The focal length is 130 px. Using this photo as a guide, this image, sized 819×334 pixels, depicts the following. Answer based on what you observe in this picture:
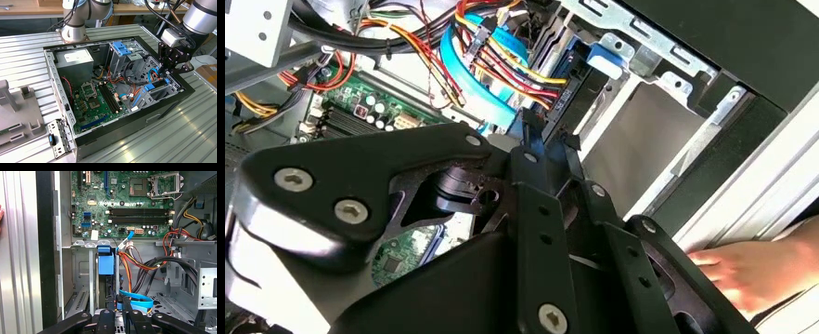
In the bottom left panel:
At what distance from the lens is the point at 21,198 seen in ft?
1.090

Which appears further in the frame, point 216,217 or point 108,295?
point 216,217

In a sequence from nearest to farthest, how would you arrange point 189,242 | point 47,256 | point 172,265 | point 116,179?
point 47,256 < point 189,242 < point 172,265 < point 116,179

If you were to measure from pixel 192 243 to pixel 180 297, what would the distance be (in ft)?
0.429

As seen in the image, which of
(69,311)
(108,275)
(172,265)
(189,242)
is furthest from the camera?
(172,265)

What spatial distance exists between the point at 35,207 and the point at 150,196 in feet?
0.941

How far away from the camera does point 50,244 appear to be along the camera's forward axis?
171 millimetres

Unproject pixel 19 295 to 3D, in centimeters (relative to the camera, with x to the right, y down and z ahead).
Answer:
(-23.7, 10.9, 35.3)

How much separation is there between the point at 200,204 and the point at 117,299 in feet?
1.106

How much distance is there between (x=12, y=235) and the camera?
340mm

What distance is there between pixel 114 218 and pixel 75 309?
0.213 metres

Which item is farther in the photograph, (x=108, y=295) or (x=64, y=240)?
(x=64, y=240)

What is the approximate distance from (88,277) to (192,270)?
0.236 meters

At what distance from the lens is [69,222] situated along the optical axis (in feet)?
1.028

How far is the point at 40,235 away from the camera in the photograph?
169 millimetres

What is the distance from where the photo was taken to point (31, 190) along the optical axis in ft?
1.086

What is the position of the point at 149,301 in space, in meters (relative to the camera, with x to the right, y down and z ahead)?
(0.055, 0.065, 0.182)

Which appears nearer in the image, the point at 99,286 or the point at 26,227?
the point at 99,286

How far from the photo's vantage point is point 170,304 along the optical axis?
30.6 centimetres

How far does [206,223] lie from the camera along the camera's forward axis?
338 millimetres

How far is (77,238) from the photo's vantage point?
0.334m

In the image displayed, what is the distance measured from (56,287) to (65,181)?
0.224 metres

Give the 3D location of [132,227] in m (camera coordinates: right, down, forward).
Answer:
(0.058, -0.064, 0.322)
